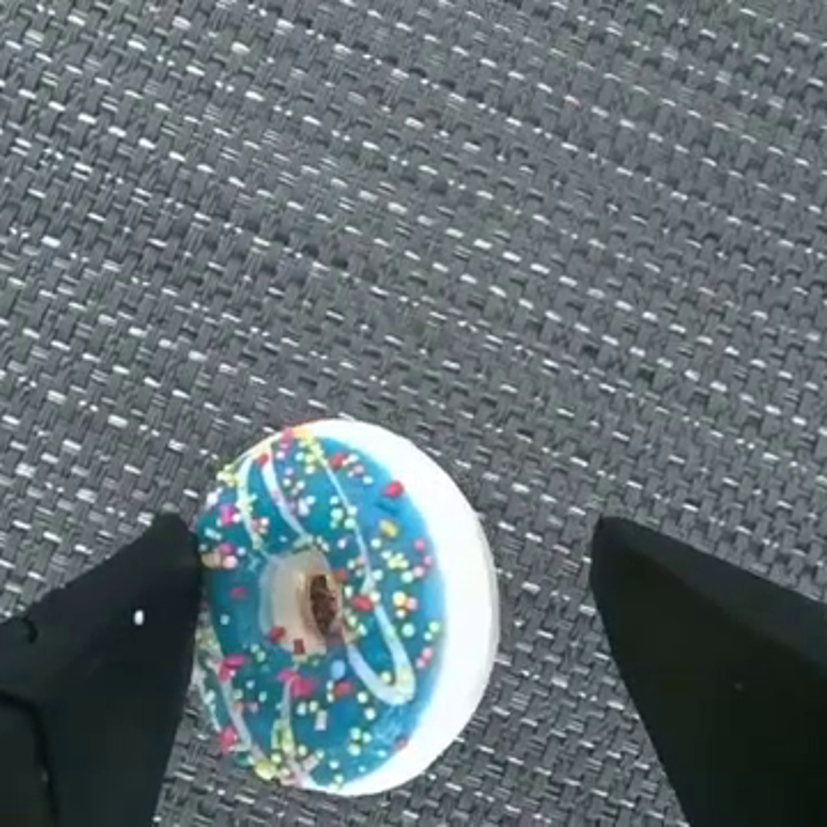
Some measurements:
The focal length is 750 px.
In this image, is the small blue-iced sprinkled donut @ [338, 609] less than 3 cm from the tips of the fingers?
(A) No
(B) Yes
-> (B) Yes
